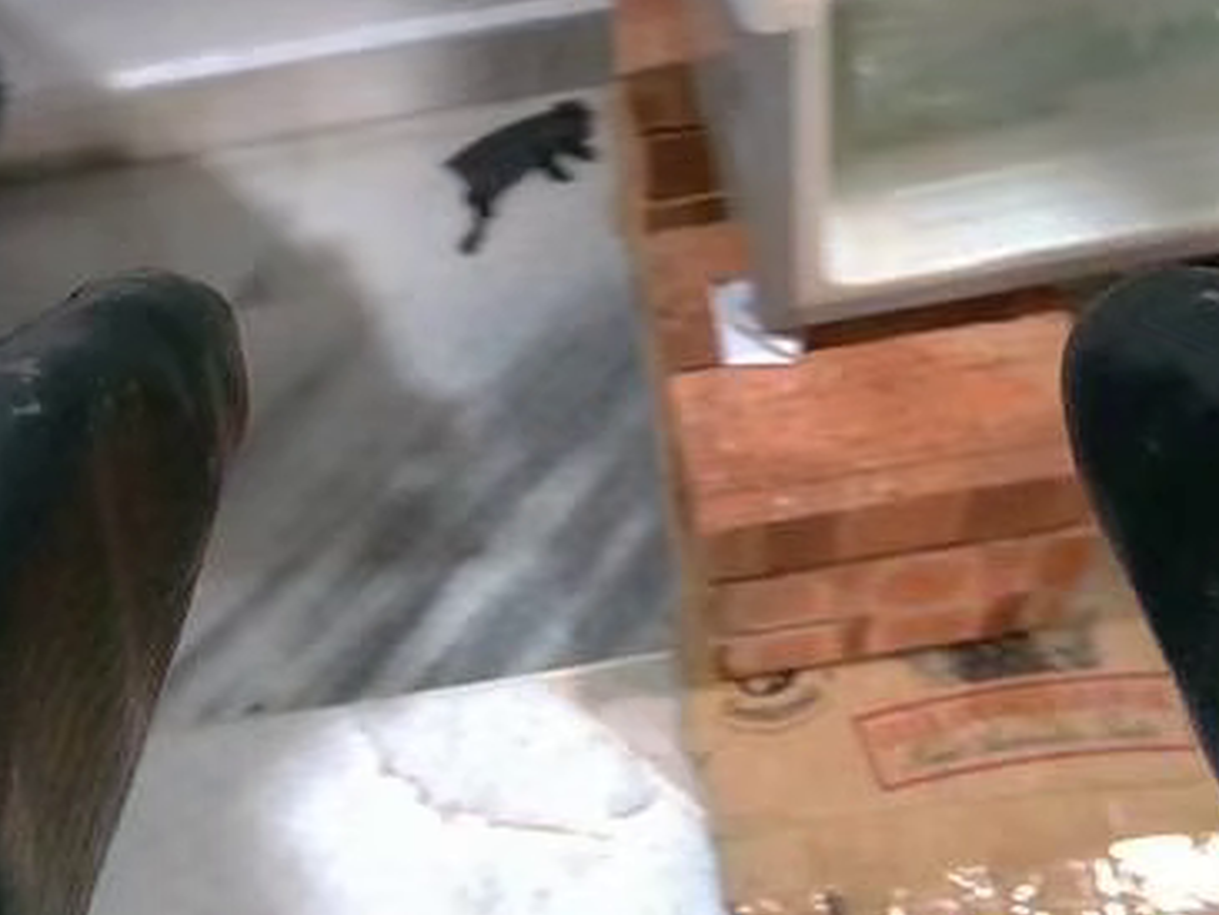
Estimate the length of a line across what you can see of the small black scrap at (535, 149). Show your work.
True span ~ 12.6 cm
Endpoints: (466, 202), (589, 109)
Span in the image = sqrt((589 - 466)**2 + (202 - 109)**2) = 154 px
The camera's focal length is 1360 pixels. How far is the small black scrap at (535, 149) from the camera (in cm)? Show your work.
Depth = focal length * true span / span in the image = 1360 * 12.6 / 154 = 111.3 cm
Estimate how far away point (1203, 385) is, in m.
0.083
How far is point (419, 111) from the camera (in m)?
1.101
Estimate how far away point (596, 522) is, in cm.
87.2
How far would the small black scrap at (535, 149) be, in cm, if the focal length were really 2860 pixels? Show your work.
Depth = focal length * true span / span in the image = 2860 * 12.6 / 154 = 234.0 cm
